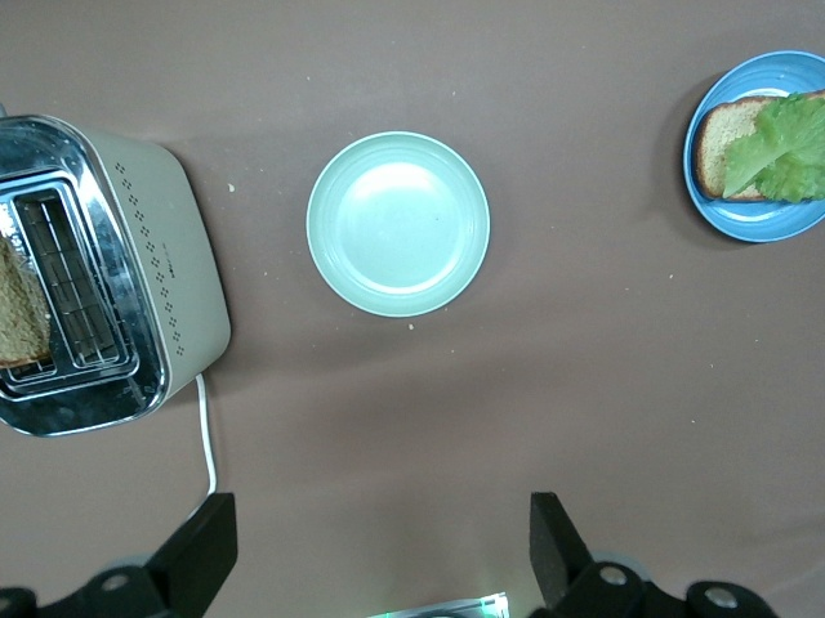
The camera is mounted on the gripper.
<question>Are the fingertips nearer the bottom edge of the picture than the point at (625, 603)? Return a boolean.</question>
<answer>False.</answer>
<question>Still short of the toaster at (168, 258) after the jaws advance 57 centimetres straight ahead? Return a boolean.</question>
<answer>False</answer>
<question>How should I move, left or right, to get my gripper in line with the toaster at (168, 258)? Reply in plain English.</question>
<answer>With the gripper as reference, the toaster at (168, 258) sits to the left.</answer>
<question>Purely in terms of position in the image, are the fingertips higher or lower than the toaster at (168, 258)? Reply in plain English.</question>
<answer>The fingertips are lower in the image.</answer>
